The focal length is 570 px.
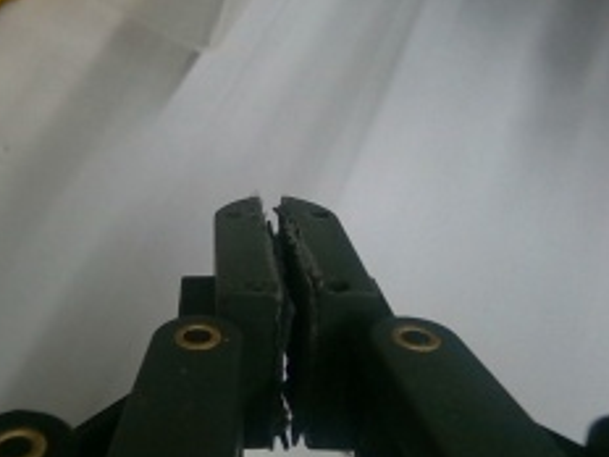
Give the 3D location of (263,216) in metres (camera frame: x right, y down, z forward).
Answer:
(-0.008, -0.002, 0.102)

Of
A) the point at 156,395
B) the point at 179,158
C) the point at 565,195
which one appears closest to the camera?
the point at 156,395

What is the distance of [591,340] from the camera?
198mm

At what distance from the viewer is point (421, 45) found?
23.2cm

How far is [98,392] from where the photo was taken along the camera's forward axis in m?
0.150

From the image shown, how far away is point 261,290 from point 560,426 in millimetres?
140

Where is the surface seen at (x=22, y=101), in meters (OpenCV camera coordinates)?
(-0.093, -0.042, 0.176)

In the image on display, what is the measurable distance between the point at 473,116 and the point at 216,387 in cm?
18.6

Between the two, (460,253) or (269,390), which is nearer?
(269,390)

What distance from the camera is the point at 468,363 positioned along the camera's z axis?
0.071m

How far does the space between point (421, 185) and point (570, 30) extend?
0.112 metres

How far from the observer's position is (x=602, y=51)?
25.5 cm

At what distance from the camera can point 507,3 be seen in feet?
0.832

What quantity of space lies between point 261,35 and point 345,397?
0.165 meters

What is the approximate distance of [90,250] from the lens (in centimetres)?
16.4

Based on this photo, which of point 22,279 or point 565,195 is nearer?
point 22,279

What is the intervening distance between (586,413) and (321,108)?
12.8 cm

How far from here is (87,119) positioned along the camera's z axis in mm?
180

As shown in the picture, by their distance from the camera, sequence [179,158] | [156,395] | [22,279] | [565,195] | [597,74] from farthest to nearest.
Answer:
[597,74], [565,195], [179,158], [22,279], [156,395]

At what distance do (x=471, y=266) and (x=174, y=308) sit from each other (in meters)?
0.098

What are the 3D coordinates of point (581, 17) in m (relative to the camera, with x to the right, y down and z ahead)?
(0.117, -0.091, 0.260)

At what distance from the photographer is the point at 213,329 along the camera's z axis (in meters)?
0.073

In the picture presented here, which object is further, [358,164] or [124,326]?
[358,164]
